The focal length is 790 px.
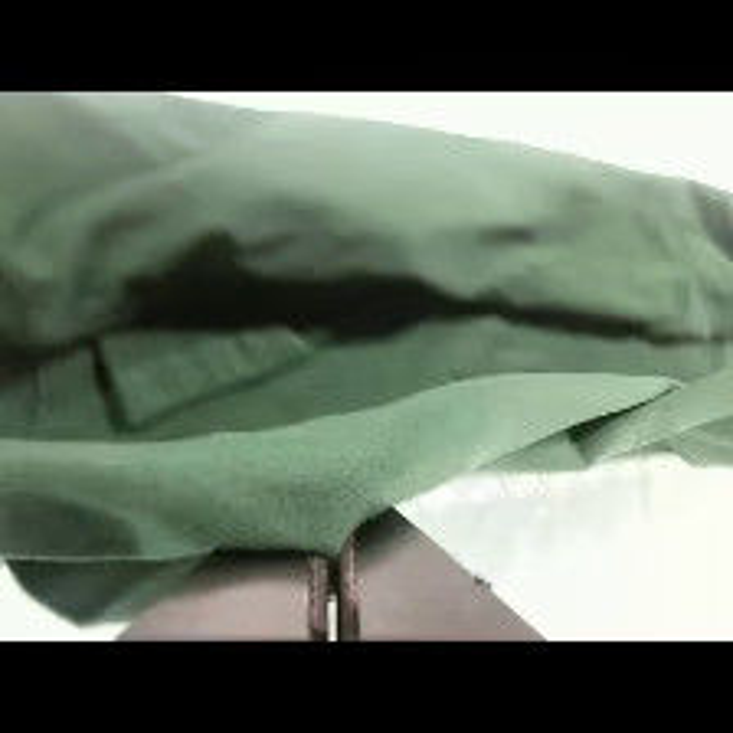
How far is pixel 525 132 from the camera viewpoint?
448 millimetres

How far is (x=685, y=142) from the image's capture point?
54.4cm
